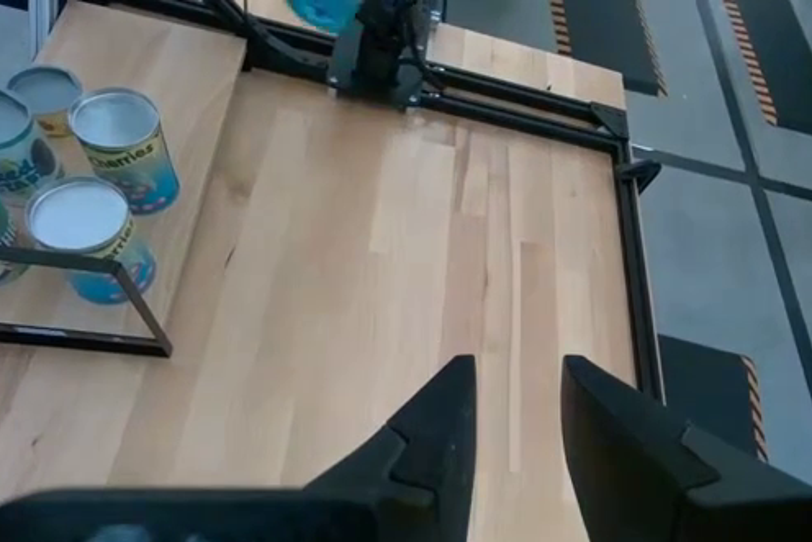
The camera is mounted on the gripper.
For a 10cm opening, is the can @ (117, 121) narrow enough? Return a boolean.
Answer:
True
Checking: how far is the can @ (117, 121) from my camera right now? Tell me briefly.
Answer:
That's 45.3cm.
